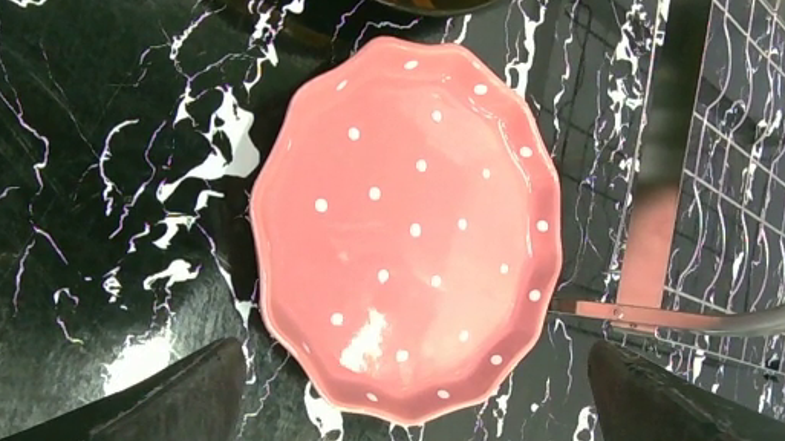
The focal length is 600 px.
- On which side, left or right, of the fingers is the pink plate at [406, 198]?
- left
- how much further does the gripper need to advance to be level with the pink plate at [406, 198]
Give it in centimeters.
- 15.1 centimeters
